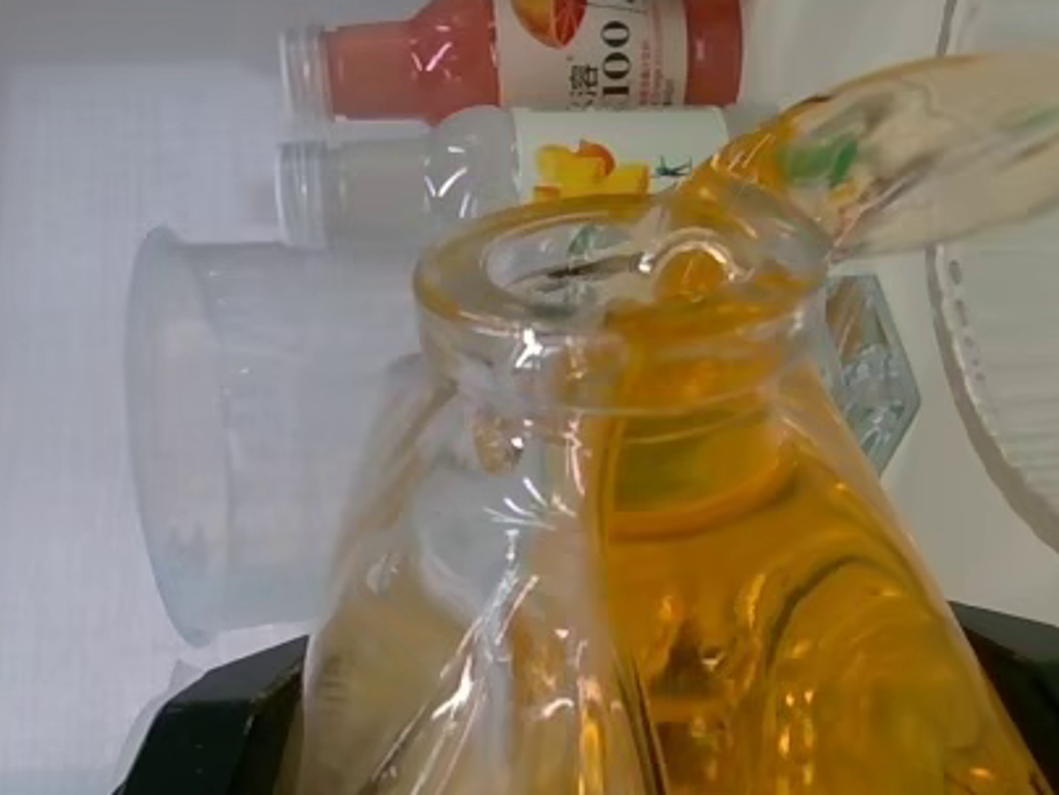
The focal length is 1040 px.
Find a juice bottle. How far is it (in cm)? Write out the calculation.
Location: (572, 43)
Edges: (283, 66), (741, 37)
Apparent size = sqrt((741 - 283)**2 + (66 - 37)**2) = 459 px
Actual size ~ 19.9 cm
Depth = focal length * actual size / apparent size = 1040 * 19.9 / 459 = 45.1 cm
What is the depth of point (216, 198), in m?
0.633
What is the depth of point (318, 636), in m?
0.081
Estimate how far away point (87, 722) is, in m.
0.570
